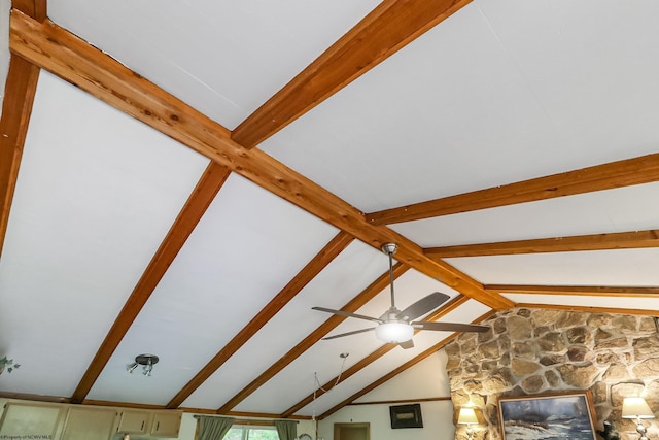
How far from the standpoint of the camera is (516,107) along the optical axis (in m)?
1.80

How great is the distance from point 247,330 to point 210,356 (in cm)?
75

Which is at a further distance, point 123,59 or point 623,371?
point 623,371

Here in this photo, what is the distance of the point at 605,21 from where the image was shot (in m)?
1.35

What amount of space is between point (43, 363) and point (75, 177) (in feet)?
8.54

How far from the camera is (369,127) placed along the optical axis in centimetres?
213

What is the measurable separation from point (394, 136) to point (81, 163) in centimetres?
196

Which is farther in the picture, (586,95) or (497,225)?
(497,225)

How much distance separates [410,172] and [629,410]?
4.02 meters

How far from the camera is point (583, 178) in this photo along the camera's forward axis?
2154 mm

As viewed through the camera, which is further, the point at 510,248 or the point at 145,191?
the point at 510,248

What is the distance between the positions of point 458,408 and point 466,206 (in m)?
4.37

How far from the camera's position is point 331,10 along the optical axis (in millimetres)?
1528

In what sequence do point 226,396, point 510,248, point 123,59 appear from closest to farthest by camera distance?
point 123,59 < point 510,248 < point 226,396

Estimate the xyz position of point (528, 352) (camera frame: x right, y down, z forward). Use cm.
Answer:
(287, 191, 535)

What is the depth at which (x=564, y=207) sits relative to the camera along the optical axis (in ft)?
8.36

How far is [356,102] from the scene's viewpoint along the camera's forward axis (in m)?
1.98

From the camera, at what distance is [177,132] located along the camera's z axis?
226 centimetres

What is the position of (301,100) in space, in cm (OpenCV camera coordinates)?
(-15, -62, 193)

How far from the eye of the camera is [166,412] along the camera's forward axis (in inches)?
201

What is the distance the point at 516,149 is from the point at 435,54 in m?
0.81

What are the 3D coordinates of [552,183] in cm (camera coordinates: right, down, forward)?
(135, -22, 226)

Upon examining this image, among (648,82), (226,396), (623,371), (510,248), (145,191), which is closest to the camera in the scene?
(648,82)
